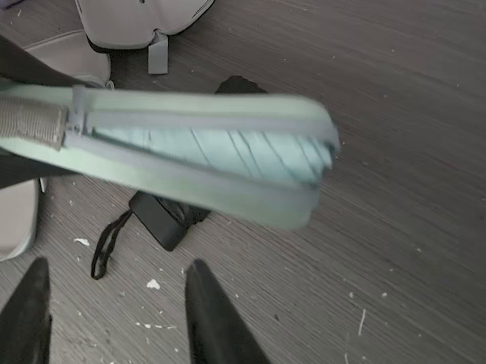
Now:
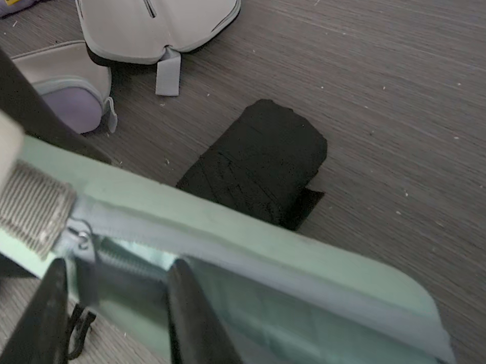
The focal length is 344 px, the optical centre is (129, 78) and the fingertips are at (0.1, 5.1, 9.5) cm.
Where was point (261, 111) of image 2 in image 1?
[231, 82]
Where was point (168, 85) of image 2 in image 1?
[158, 65]
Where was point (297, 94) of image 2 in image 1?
[265, 66]
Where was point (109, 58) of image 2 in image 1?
[107, 47]
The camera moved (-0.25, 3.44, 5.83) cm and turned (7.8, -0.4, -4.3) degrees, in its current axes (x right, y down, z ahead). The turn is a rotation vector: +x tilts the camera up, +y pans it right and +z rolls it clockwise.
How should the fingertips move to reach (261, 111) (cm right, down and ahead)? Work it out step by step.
In image 1: (231, 82)
Lens distortion: small
With the camera's turn undone = (231, 82) rotated by (-7.8, 0.4, 4.3) degrees = (233, 137)
Parallax in x = 233 - 261 = -28 px
Pixels from centre = 233 - 129 = 104 px
Depth = (focal length * move right - pixels from centre * move ahead) / parallax = (344 * (-0.25) - 104 * 5.83) / (-28) = (-86 - 606.32) / (-28) = -692.32 / (-28) = 24.7 cm
Right of the camera: about 9.5 cm
Down from the camera: about 2.2 cm
From the fingertips = (right, down, depth) - fingertips = (9.5, 2.2, 24.7) - (0.1, 5.1, 9.5) = (9.4, -2.9, 15.2) cm
Would closing now pinch that exact spot? no
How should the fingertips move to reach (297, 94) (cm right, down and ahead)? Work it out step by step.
In image 1: (265, 66)
Lens distortion: small
With the camera's turn undone = (265, 66) rotated by (-7.8, 0.4, 4.3) degrees = (267, 123)
Parallax in x = 267 - 297 = -30 px
Pixels from centre = 267 - 129 = 138 px
Depth = (focal length * move right - pixels from centre * move ahead) / parallax = (344 * (-0.25) - 138 * 5.83) / (-30) = (-86 - 804.54) / (-30) = -890.54 / (-30) = 29.7 cm
Right of the camera = (x - centre x) * depth / focal length = (297 - 129) * 29.7 / 344 = 14.5 cm
Down from the camera = (y - centre y) * depth / focal length = (94 - 78) * 29.7 / 344 = 1.4 cm
From the fingertips = (right, down, depth) - fingertips = (14.5, 1.4, 29.7) - (0.1, 5.1, 9.5) = (14.4, -3.7, 20.2) cm
Would closing now pinch that exact spot? no
